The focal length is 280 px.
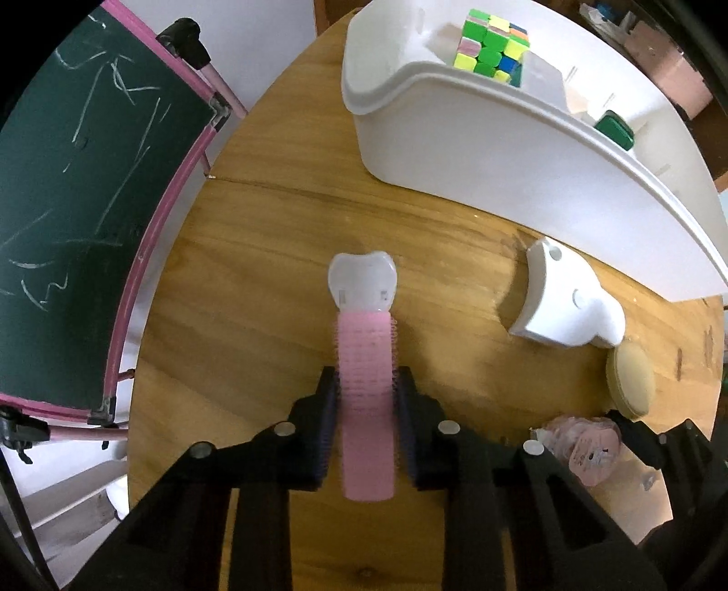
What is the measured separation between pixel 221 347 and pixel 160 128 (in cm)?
33.4

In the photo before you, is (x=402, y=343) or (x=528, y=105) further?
(x=402, y=343)

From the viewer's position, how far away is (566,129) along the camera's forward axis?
0.062 meters

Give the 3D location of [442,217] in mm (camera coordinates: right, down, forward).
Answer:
(43, -47, 143)

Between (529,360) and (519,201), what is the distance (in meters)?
0.083

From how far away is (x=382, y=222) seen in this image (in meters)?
0.143

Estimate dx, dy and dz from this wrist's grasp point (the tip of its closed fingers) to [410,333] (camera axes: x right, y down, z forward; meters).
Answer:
(0.022, -0.021, 0.002)

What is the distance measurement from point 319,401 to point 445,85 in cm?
11.2

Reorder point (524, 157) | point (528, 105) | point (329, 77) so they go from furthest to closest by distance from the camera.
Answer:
point (329, 77), point (524, 157), point (528, 105)

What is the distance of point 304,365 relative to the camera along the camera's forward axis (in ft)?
0.425

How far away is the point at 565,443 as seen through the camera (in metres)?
0.108

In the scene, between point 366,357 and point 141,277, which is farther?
point 141,277

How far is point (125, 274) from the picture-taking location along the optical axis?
10.35 inches

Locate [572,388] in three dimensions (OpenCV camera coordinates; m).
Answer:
(0.122, 0.050, 0.126)

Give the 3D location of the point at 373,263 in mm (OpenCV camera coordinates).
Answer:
(3, -15, 106)

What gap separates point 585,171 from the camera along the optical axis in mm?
76

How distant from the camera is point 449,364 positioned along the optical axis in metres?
0.130

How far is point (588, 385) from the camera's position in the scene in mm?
126

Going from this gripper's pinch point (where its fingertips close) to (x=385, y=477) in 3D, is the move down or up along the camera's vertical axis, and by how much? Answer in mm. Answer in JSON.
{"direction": "down", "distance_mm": 34}

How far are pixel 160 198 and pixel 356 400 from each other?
0.368m

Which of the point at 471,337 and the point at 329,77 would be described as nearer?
the point at 471,337

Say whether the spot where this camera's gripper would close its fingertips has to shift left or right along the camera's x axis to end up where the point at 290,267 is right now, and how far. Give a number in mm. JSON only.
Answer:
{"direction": "left", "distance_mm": 38}

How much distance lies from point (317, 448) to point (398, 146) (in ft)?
0.388

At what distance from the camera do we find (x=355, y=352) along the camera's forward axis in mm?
105

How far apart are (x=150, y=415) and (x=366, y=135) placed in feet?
0.637

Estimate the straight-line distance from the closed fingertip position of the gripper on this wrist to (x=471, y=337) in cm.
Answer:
5.7

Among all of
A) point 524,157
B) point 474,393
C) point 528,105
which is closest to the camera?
point 528,105
